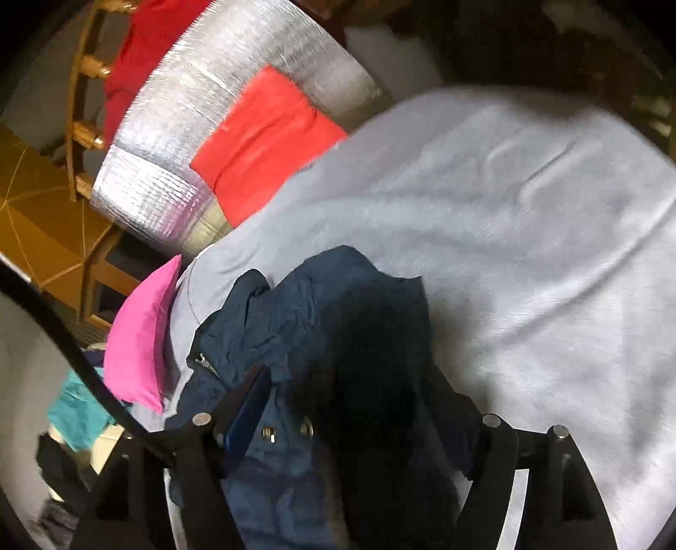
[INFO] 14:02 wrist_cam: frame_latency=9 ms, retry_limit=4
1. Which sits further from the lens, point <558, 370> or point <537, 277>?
point <537, 277>
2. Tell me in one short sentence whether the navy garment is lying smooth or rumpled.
The navy garment is rumpled.
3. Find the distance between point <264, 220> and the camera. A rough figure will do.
0.48 meters
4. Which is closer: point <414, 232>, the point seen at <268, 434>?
the point seen at <268, 434>
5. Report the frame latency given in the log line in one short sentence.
The frame latency is 9 ms.
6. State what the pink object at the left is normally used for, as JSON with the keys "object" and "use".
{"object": "pink cushion", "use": "resting or leaning on for comfort"}
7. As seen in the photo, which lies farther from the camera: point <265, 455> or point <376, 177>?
point <376, 177>
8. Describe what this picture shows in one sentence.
A dark gripper reaches over a rumpled navy garment with metal fastenings on a grey cloth-covered surface, with red and pink cushions, a silver foil sheet and wooden furniture beyond.
